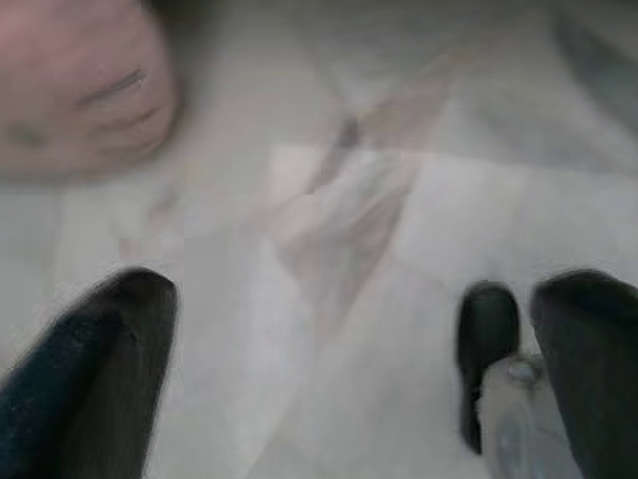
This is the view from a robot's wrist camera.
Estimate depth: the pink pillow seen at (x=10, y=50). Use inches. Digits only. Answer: 18.0
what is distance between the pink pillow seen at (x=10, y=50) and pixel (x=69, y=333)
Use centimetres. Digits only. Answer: 47.7
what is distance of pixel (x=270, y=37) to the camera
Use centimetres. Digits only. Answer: 73.2
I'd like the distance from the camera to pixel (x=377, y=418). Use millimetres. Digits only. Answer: 625
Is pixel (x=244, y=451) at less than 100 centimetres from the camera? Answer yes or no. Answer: Yes
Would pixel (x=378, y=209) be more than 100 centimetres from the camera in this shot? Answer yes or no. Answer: No
